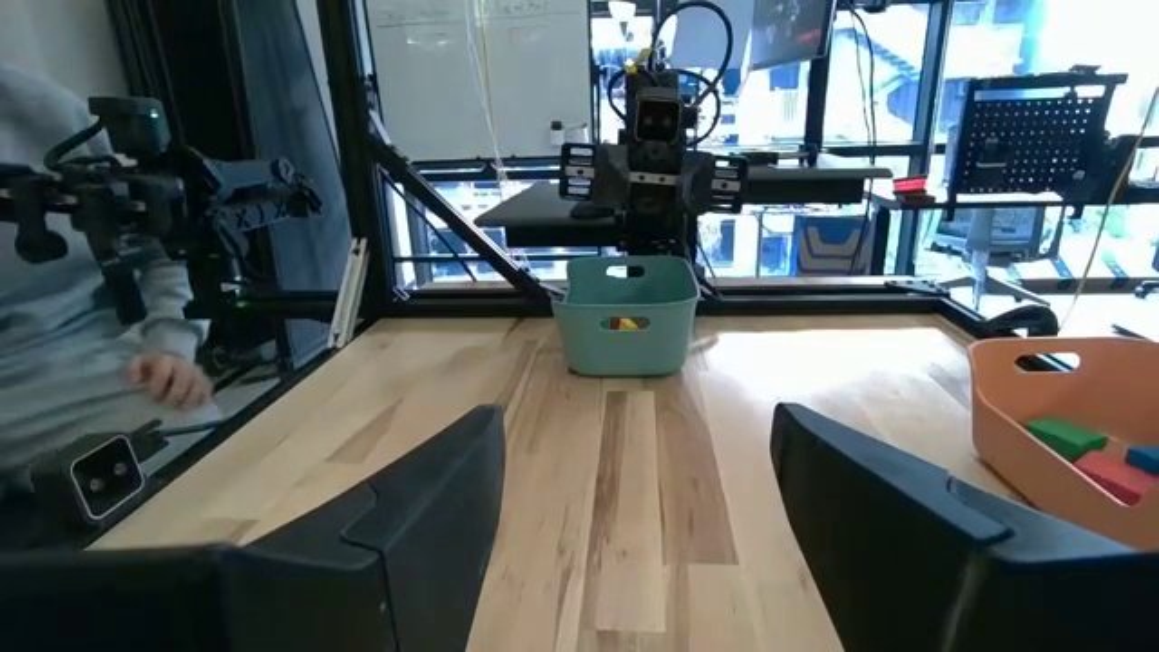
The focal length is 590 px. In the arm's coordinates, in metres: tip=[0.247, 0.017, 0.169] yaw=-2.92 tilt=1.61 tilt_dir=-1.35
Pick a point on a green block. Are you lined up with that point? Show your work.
Green block: at (1069, 437)
Spot straight below the gripper: below the picture
Gap right in the picture: about 0.314 m
Gap up in the picture: about 0.262 m
Picture right, in the arm's axes = (cos(yaw), sin(yaw)) = (cos(-2.92), sin(-2.92)) = (-0.976, -0.220)
Picture up, in the arm's axes = (-sin(yaw), cos(yaw)) = (0.220, -0.976)
Move = gap right * picture right + gap up * picture up = 0.314 * (-0.976, -0.220) + 0.262 * (0.220, -0.976) = (-0.249, -0.325) m
Goal = tip + move = (0.247, 0.017) + (-0.249, -0.325) = (-0.002, -0.308) m
Length of the move = sqrt((-0.249)^2 + (-0.325)^2) = 0.409 m
Lined up (within 0.02 m)? 0.409 >= 0.02, so no
